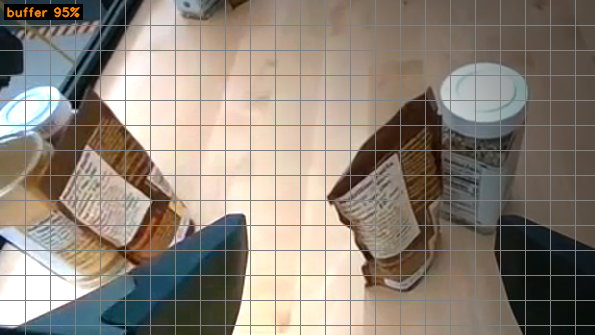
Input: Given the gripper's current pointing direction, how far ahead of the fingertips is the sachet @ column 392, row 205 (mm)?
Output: 120mm
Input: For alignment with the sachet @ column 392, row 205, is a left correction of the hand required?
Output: no
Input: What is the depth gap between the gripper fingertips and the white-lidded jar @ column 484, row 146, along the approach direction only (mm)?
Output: 135mm
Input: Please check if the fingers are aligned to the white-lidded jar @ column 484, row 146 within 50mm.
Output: no
